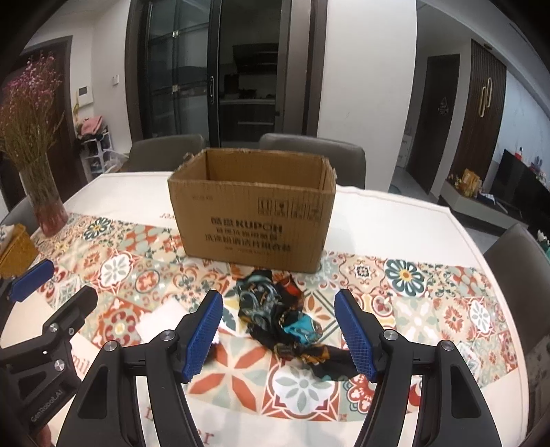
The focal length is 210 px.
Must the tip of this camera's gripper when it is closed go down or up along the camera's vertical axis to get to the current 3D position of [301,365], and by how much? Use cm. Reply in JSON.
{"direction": "down", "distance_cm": 12.5}

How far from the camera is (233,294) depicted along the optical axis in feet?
1.020

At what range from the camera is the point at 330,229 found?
44.8 cm

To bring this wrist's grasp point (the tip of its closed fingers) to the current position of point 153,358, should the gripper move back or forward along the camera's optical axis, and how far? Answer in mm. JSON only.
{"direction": "back", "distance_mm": 71}

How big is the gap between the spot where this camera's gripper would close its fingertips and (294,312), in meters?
0.114

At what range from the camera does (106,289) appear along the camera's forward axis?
285 millimetres

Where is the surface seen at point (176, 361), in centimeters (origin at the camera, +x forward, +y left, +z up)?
(6.2, 3.8, -4.7)

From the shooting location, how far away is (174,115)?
1.384m

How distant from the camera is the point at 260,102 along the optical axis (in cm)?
278.0

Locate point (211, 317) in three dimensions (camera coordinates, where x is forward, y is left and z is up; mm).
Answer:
(99, 34, -41)

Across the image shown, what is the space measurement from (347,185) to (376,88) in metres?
0.916

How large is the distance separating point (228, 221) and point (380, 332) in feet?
0.836

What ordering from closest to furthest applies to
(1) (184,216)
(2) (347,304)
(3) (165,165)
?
(2) (347,304) < (1) (184,216) < (3) (165,165)

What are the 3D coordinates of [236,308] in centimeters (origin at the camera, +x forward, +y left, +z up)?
(29.3, 6.1, -10.4)

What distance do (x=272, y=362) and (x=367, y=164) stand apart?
144.5cm

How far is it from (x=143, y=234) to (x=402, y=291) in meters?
0.538

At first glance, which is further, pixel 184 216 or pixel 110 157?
pixel 110 157

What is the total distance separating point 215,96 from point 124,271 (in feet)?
4.769

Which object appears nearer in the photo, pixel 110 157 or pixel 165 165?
pixel 165 165

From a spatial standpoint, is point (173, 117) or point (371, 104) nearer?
point (371, 104)

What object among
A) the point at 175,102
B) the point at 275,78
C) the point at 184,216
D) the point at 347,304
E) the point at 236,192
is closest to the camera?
the point at 347,304

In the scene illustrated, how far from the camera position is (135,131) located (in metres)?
1.399

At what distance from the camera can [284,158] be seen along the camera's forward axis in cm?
37.2

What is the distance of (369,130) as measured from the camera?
1186mm

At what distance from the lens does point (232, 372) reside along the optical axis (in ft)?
0.715

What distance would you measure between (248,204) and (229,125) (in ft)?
11.247

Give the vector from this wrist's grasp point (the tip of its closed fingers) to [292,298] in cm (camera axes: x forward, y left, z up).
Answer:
(17.5, -2.0, -5.5)
